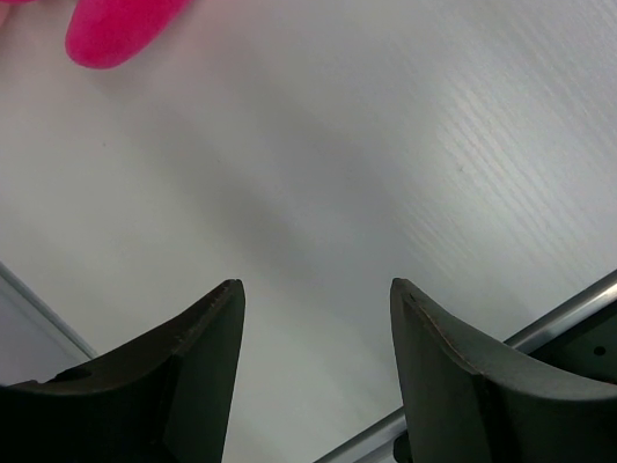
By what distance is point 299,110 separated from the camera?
25.7 cm

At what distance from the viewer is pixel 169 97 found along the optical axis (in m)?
0.27

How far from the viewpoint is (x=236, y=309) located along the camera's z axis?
0.14m

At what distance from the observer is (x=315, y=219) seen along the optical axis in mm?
275

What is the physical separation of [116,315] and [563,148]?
30.9cm

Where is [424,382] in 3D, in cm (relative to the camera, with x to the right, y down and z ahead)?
(2.6, 3.4, 10.1)

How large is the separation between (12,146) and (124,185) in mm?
85

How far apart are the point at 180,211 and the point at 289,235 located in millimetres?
74

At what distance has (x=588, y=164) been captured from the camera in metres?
0.23

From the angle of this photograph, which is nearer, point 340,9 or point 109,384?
point 109,384

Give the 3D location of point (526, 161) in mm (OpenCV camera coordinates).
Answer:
(117, -38, 241)

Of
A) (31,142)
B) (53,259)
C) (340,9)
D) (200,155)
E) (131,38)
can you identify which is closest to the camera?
(131,38)

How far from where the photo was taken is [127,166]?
0.29 meters

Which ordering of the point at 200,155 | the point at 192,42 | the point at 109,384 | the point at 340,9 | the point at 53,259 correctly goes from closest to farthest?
the point at 109,384 → the point at 340,9 → the point at 192,42 → the point at 200,155 → the point at 53,259

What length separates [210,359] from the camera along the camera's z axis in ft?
0.35

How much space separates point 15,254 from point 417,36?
0.31m

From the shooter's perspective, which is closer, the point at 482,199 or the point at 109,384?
the point at 109,384

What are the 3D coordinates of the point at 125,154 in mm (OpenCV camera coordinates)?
(-116, -49, 288)

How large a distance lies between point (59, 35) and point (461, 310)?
0.29 meters

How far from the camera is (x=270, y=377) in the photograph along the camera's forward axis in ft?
1.05

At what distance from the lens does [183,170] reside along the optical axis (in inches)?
11.14

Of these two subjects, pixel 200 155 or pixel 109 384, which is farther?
pixel 200 155

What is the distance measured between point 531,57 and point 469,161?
59 mm
